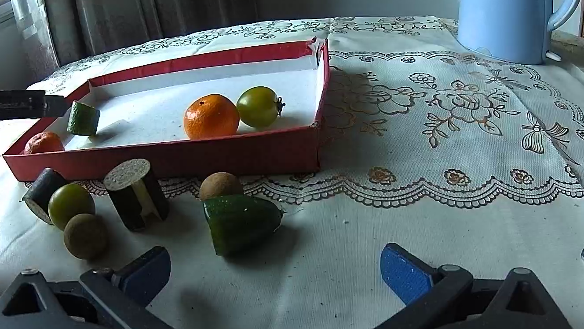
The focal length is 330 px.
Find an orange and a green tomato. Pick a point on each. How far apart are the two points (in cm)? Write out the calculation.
Orange: pixel (211, 116), depth ≈ 23.8 cm
Green tomato: pixel (260, 106), depth ≈ 25.5 cm
Gap in the image plane ≈ 3.7 cm
Depth gap = 25.5 - 23.8 = 1.7 cm
Distance = √(gap in the image plane² + depth gap²) = √(3.7² + 1.7²) = 4.1 cm
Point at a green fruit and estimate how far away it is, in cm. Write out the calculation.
Location: (240, 222)
Edge pixels: (238, 194), (252, 246)
Size in the image = √((252 - 238)² + (246 - 194)²) = 54 px
Actual size ≈ 2.7 cm
Depth = focal length · actual size / size in the image = 330 · 2.7 / 54 = 16.5 cm
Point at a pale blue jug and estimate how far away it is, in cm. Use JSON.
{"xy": [509, 19], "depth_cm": 32.2}
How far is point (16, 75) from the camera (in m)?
0.743
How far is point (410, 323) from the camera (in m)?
0.063
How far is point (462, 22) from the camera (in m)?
0.398
